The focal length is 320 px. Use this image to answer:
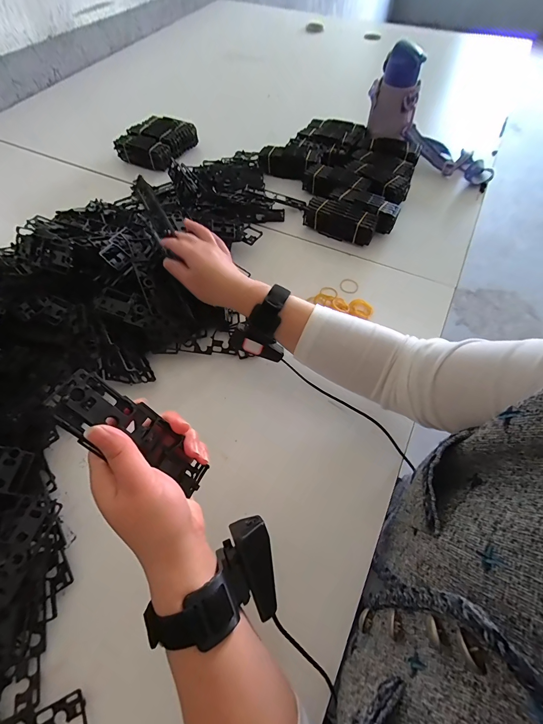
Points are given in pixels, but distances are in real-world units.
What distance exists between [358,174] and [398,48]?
0.832 ft

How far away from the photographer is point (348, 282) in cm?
52.9

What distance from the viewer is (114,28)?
107.3 centimetres

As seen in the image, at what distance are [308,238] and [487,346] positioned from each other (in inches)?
15.67

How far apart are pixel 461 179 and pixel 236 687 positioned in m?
0.89

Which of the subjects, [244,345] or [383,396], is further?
[244,345]

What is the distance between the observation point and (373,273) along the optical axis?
0.56 metres

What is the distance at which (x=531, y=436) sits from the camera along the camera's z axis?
0.20 m

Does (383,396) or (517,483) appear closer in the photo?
(517,483)

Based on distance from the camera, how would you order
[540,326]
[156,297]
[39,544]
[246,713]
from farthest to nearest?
[540,326] > [156,297] > [39,544] > [246,713]

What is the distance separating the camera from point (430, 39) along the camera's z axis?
5.200ft

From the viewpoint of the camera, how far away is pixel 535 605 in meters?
0.17

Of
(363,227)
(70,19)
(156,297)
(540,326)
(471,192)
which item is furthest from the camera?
(540,326)

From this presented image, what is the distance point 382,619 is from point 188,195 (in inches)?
27.33

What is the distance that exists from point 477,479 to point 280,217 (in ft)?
1.77

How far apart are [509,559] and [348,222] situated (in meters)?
0.51

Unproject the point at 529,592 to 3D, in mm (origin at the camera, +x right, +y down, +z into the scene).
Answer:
(143, 128, 176)

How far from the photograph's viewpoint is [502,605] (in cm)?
18.6

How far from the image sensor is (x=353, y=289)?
524 mm

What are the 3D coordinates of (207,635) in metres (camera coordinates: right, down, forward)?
(-0.041, 0.175, 0.205)

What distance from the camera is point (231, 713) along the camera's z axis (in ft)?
0.65

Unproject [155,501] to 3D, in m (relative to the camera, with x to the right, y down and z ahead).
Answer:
(-0.077, 0.093, 0.212)
